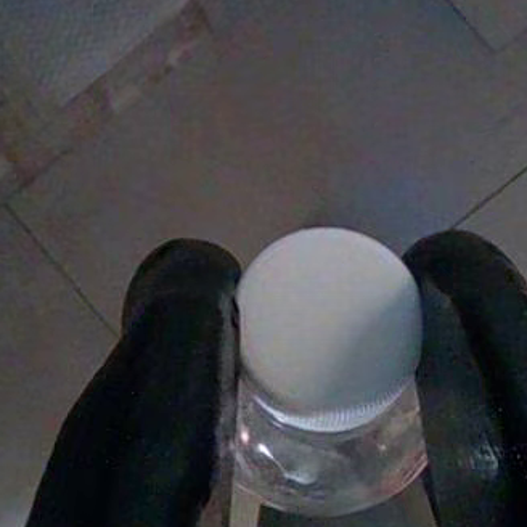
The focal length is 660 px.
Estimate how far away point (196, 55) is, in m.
0.64
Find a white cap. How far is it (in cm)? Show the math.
Pixel: (331, 318)
Opposite edges: (324, 228), (337, 430)
Span in pixels = √((337 - 324)² + (430 - 228)²) = 202 px
Real span ≈ 2.7 cm
Distance from the camera = focal length × real span / span in pixels = 660 × 2.7 / 202 = 8.8 cm
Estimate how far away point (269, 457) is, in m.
0.10
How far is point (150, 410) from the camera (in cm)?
6.3
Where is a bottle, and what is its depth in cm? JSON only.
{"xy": [343, 426], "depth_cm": 8.8}
